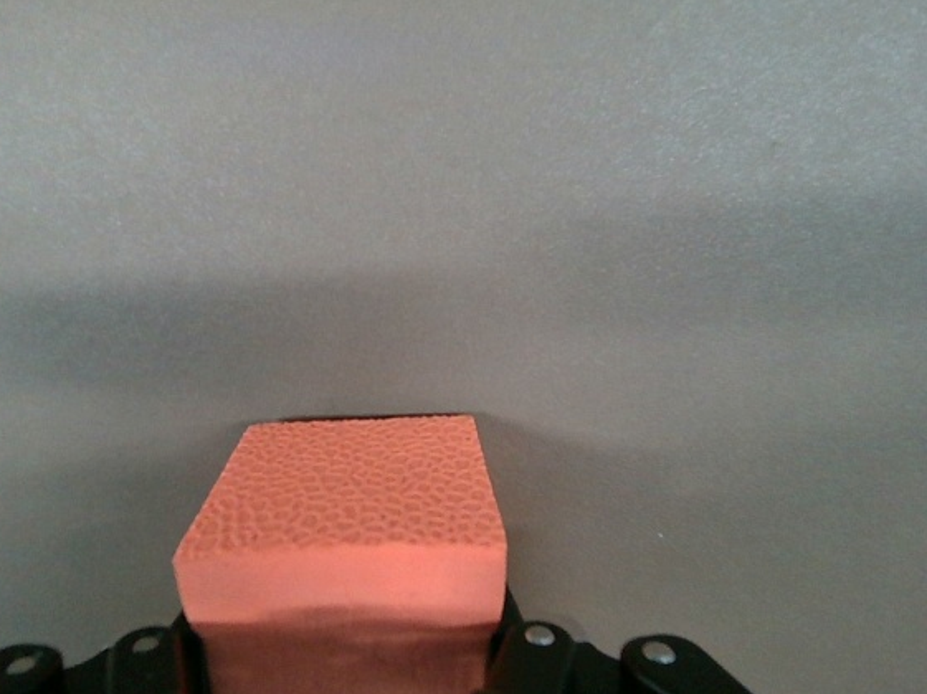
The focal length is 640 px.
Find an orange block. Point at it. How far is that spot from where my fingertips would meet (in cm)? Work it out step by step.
Where the fingertips would meet: pixel (360, 575), depth ≈ 16.4 cm
Orange block: pixel (341, 554), depth ≈ 11.4 cm
Forward = object depth - fingertip depth = 11.4 - 16.4 = -5.0 cm
Right of the fingertips ≈ 0.0 cm
Down from the fingertips ≈ -2.2 cm
Straight-line distance = √(forward² + right² + down²) = √((-5.0)² + 0.0² + (-2.2)²) = 5.5 cm
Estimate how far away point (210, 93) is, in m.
0.152
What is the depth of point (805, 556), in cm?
16.6
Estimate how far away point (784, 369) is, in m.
0.158
